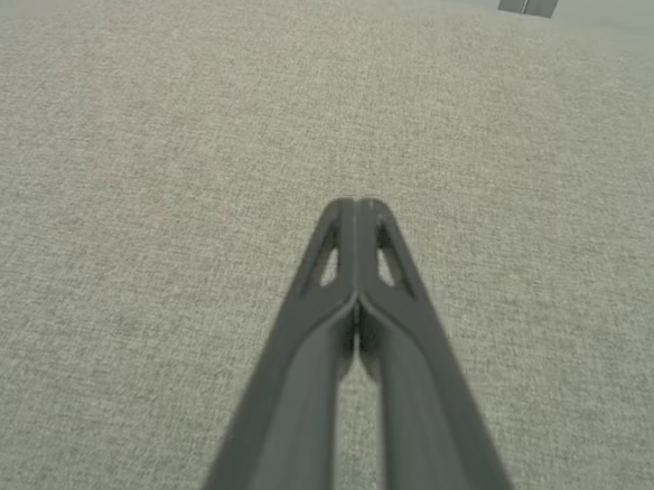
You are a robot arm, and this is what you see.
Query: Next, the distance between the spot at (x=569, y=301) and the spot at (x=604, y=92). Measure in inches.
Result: 6.5 in
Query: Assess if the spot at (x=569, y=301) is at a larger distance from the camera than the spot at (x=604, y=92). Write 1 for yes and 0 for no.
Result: 0
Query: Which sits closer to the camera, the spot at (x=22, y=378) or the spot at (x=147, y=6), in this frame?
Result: The spot at (x=22, y=378)
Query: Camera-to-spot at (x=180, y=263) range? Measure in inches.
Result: 7.9 in
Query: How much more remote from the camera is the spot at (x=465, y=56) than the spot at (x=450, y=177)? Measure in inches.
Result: 3.2 in
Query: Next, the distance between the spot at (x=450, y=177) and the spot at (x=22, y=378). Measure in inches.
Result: 7.0 in
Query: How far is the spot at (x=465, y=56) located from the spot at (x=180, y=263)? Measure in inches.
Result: 8.7 in
